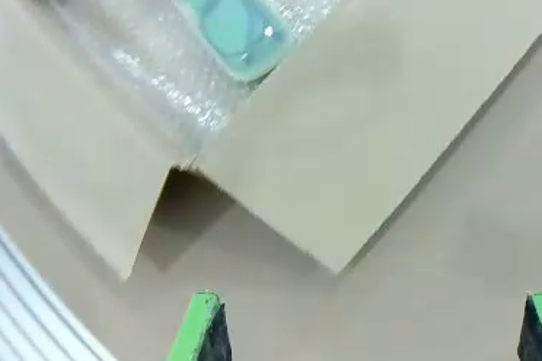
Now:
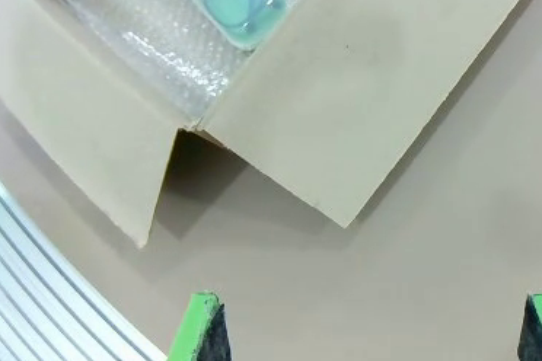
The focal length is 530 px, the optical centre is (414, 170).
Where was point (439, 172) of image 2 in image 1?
[435, 220]
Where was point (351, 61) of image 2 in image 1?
[356, 105]
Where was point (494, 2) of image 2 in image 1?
[502, 50]
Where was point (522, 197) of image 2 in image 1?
[517, 250]
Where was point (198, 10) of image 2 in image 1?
[194, 34]
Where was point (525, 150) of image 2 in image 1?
[522, 202]
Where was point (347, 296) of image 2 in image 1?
[334, 341]
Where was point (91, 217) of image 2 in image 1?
[70, 241]
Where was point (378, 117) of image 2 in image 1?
[378, 163]
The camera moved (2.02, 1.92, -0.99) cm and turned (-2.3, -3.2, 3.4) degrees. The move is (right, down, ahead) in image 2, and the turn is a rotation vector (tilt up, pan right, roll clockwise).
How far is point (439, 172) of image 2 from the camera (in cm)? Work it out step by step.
In image 1: (435, 220)
Lens distortion: small
Corrected for the turn = (435, 220) rotated by (2.3, 3.2, -3.4) degrees = (467, 197)
Parallax in x = 467 − 439 = 28 px
Pixels from centre = 467 − 414 = 53 px
Depth = (focal length × move right − pixels from centre × move ahead) ÷ parallax = (530 × 2.02 − 53 × (-0.99)) ÷ 28 = (1070.6 − (-52.47)) ÷ 28 = 1123.07 ÷ 28 = 40.1 cm
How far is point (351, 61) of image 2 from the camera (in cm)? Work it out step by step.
In image 1: (356, 105)
Lens distortion: small
Corrected for the turn = (356, 105) rotated by (2.3, 3.2, -3.4) degrees = (381, 86)
Parallax in x = 381 − 351 = 30 px
Pixels from centre = 381 − 414 = -33 px
Depth = (focal length × move right − pixels from centre × move ahead) ÷ parallax = (530 × 2.02 − (-33) × (-0.99)) ÷ 30 = (1070.6 − 32.67) ÷ 30 = 1037.93 ÷ 30 = 34.6 cm
